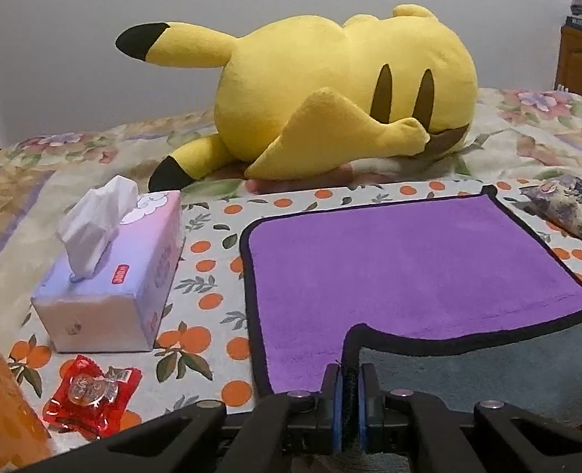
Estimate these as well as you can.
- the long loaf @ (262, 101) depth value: no long loaf in view
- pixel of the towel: (405, 265)
